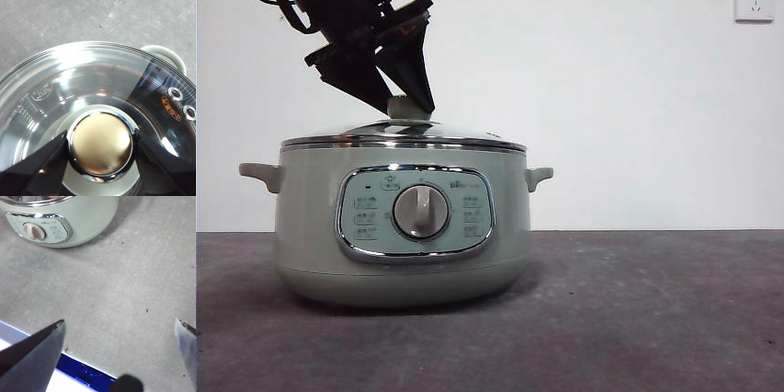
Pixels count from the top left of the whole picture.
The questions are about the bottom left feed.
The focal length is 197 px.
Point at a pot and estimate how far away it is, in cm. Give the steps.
Position in the image: (85, 213)
Endpoints: (5, 215), (114, 215)
Apparent size = 114 − 5 = 109 px
Actual size ≈ 20.7 cm
Depth = focal length × actual size ÷ apparent size = 197 × 20.7 ÷ 109 = 37.4 cm
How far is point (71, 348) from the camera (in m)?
0.35
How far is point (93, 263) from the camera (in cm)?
42.4
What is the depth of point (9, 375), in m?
0.07
